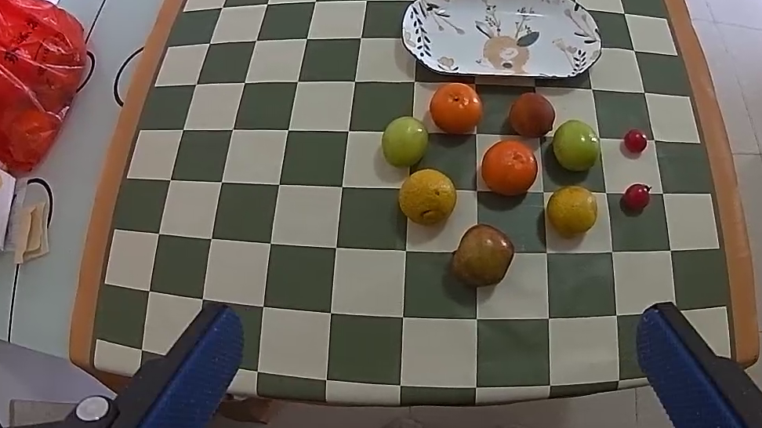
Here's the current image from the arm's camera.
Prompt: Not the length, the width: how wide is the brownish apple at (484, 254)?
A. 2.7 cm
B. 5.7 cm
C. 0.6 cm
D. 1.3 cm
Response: B. 5.7 cm

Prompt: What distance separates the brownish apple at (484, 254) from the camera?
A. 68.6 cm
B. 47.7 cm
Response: B. 47.7 cm

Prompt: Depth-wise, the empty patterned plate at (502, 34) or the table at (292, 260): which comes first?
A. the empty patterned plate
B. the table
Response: B. the table

